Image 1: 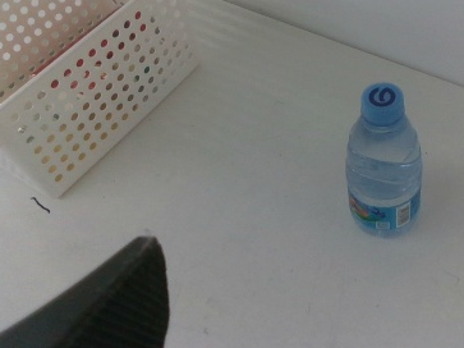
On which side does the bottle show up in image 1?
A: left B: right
B: right
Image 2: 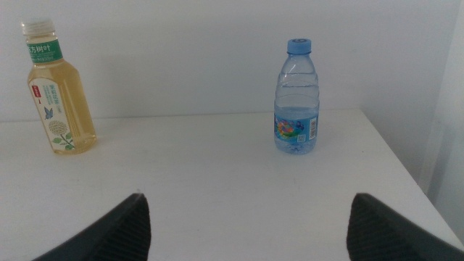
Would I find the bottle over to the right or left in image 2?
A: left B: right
A: left
